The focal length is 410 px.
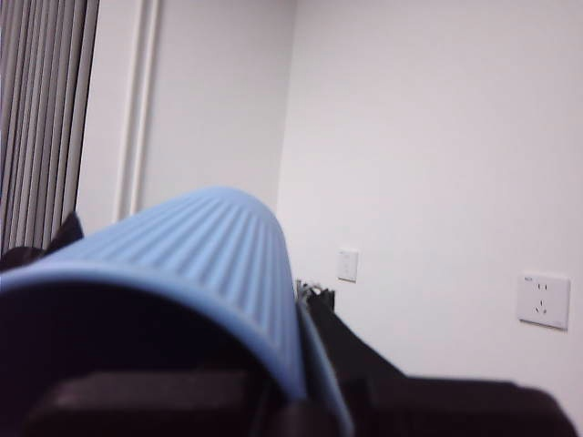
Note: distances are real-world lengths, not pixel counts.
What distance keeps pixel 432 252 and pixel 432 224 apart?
67 millimetres

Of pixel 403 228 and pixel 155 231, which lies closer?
pixel 155 231

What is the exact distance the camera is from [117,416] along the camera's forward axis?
0.053 meters

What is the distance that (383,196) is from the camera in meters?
1.112

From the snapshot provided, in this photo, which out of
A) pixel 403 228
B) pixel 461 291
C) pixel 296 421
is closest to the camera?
pixel 296 421

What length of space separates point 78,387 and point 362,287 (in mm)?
1137

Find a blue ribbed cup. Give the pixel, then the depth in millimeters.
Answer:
[201,237], 100 millimeters

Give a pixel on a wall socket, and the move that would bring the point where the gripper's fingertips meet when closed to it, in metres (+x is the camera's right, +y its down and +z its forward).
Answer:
(544, 301), offset (0.449, 0.129, 0.621)

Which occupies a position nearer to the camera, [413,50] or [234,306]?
[234,306]

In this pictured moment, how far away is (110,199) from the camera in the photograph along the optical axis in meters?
1.247

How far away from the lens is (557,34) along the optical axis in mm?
775

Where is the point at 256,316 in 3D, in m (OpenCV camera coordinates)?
(-0.008, 0.020, 0.082)

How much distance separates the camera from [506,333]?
0.809 m

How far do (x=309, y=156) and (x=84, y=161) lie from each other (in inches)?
28.29

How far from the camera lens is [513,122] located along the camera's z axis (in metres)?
0.839

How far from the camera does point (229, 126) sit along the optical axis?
4.595 feet

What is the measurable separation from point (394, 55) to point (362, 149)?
0.266 metres

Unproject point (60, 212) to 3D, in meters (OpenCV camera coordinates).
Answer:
(-0.746, -0.015, 1.293)

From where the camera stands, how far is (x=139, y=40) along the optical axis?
1.252 m
